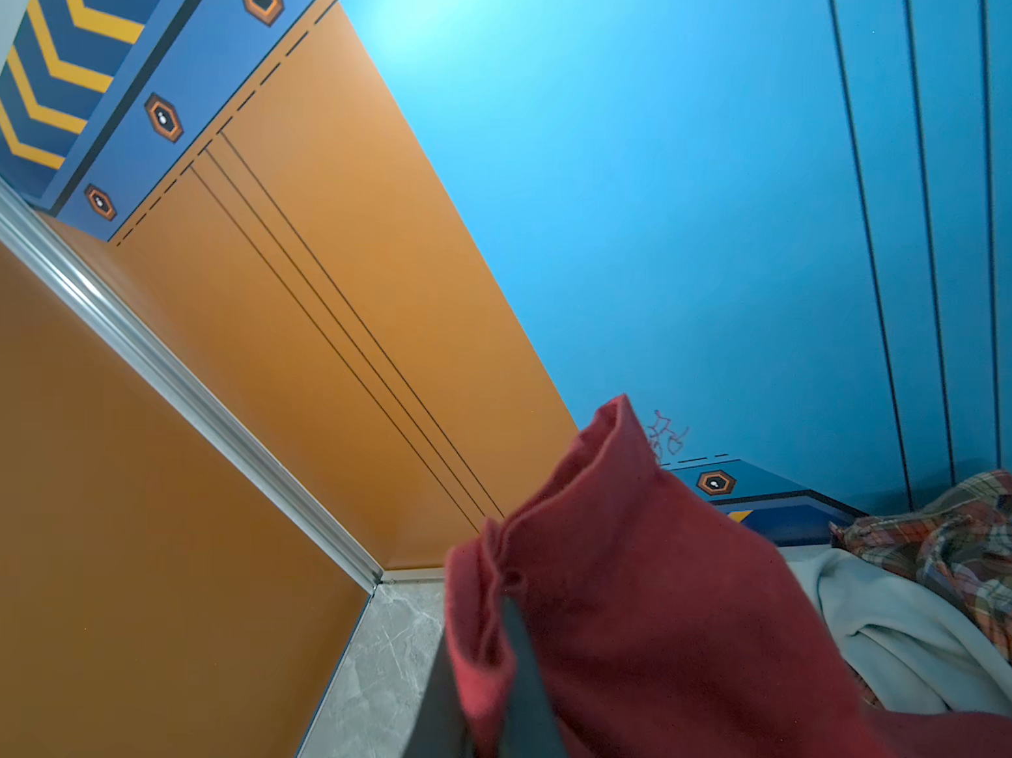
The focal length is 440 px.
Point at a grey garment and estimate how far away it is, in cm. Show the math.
Location: (914, 647)
Edge pixels: (874, 691), (962, 614)
Span in the image = √((962 − 874)² + (691 − 614)²) = 117 px
Physical span ≈ 9.7 cm
Distance = focal length × physical span / span in the image = 440 × 9.7 / 117 = 36.5 cm
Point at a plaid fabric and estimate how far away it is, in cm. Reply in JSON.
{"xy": [953, 547], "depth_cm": 41.7}
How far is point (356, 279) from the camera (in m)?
0.550
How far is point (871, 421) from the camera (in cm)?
45.9
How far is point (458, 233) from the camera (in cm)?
47.5
